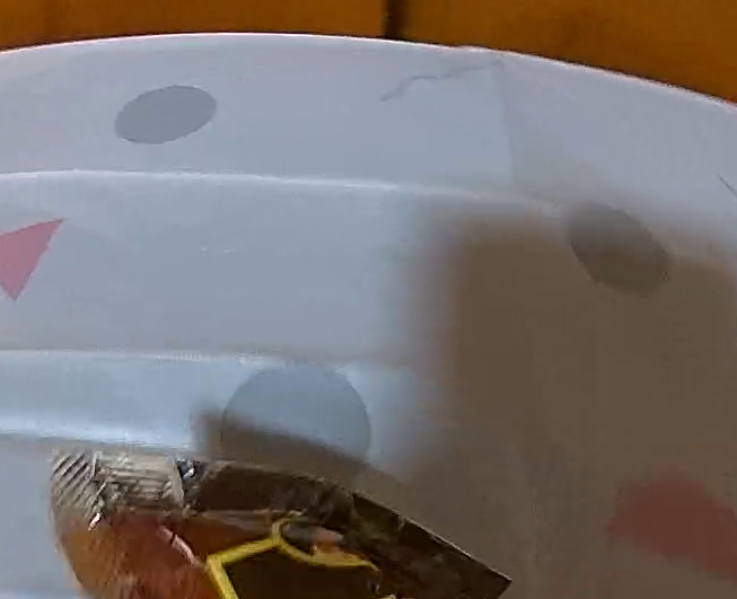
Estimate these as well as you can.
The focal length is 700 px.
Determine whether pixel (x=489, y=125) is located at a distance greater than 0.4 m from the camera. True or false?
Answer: false
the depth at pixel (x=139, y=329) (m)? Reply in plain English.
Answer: The camera is 0.154 m from pixel (x=139, y=329).
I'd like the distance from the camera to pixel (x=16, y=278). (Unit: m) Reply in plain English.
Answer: Roughly 0.163 m.
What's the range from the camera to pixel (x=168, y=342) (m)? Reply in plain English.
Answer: Somewhere near 0.152 m.
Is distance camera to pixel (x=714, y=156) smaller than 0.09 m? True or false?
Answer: false
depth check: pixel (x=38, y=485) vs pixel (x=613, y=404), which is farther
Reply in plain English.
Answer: That's pixel (x=613, y=404).
